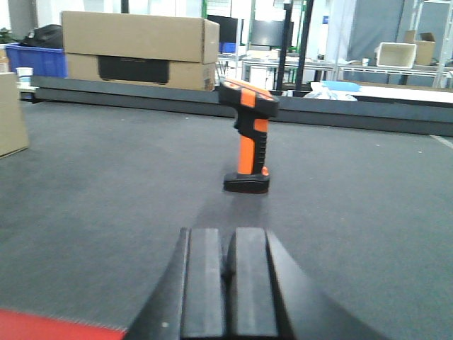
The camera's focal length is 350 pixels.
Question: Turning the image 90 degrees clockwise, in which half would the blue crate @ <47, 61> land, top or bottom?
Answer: top

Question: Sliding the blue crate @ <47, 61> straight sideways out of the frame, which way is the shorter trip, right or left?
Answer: left

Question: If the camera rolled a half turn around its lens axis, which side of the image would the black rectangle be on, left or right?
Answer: right

